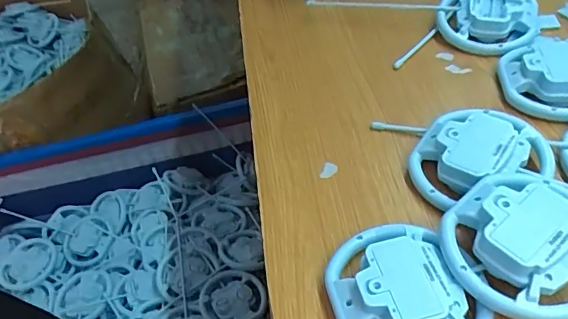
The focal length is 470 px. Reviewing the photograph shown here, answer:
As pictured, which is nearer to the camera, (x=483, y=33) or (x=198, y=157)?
(x=483, y=33)

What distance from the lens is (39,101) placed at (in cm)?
106.6

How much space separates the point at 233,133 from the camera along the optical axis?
3.500 ft

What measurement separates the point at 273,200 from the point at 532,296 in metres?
0.20

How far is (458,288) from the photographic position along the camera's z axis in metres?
0.29

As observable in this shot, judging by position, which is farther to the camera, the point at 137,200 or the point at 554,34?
the point at 137,200

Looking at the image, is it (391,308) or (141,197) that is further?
(141,197)

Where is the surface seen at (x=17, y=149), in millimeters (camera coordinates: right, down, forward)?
(-589, -23, 1046)

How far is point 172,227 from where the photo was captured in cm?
89.6

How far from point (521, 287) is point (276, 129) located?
9.89 inches

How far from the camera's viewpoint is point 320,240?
35.1 centimetres

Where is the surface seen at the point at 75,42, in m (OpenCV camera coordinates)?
(-0.559, -0.315, 1.271)

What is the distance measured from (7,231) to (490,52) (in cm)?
103.0

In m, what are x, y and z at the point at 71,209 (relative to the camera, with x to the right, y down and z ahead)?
(-0.474, 0.110, 1.053)

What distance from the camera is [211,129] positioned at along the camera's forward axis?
1043mm

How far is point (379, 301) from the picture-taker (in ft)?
0.92

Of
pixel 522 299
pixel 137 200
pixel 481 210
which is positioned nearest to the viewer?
pixel 522 299

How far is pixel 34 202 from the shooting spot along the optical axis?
110.5cm

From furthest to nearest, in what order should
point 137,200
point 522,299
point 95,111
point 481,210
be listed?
1. point 95,111
2. point 137,200
3. point 481,210
4. point 522,299

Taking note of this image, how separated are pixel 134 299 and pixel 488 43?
665mm

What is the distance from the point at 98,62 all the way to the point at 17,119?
0.857 feet

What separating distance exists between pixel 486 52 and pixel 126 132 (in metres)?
0.78

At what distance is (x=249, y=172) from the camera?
107.7 centimetres
